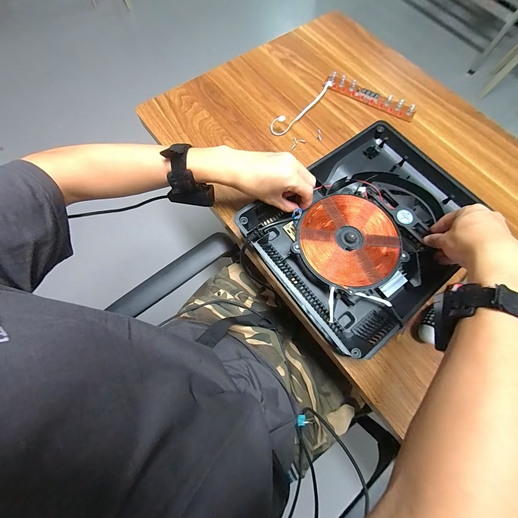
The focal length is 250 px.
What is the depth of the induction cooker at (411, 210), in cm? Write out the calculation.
Endpoints: (296, 304), (442, 168)
Physical size ~ 32.4 cm
Apparent size = sqrt((442 - 296)**2 + (304 - 168)**2) = 200 px
Distance from the camera = focal length * physical size / apparent size = 250 * 32.4 / 200 = 40.5 cm
